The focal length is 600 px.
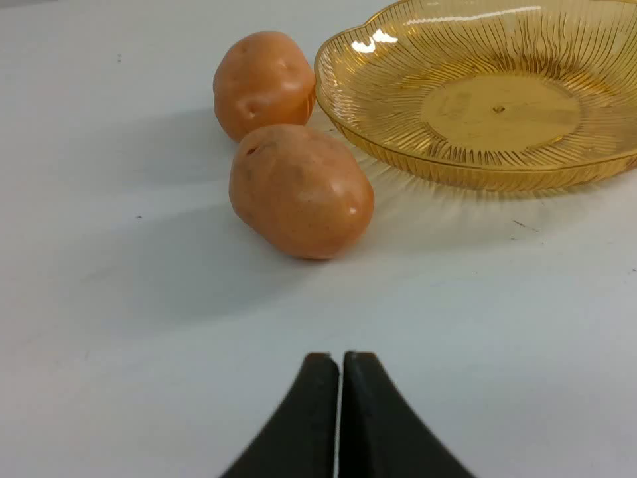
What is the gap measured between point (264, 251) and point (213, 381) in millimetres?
89

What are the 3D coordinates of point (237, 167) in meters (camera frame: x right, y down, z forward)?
(-0.042, -0.038, 0.317)

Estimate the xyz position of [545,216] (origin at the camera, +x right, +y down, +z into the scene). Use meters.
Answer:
(0.131, -0.013, 0.346)

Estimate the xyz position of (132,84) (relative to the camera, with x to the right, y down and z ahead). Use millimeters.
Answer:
(-157, -130, 512)

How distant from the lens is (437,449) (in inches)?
3.17

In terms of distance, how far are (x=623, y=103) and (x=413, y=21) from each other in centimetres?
16.2

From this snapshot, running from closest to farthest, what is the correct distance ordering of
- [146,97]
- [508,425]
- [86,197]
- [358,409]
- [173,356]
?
[358,409], [508,425], [173,356], [86,197], [146,97]

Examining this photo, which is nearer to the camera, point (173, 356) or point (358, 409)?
point (358, 409)

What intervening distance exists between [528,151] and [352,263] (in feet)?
0.459

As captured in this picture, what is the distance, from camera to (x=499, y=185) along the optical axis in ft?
1.076

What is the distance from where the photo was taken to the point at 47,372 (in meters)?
0.292

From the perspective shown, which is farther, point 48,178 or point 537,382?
point 48,178

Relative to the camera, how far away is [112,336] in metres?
0.306

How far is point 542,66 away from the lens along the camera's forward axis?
0.438m

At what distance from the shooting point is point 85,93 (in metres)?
0.505

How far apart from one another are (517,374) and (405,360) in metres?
0.050

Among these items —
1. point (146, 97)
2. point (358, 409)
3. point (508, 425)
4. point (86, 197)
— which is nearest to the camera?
point (358, 409)

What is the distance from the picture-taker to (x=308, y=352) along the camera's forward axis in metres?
0.286

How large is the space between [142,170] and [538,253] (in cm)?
26.2

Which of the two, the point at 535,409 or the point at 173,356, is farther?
the point at 173,356

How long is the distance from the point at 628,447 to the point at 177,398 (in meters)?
0.191

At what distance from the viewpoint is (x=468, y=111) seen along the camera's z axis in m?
0.414

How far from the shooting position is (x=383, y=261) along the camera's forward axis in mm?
329
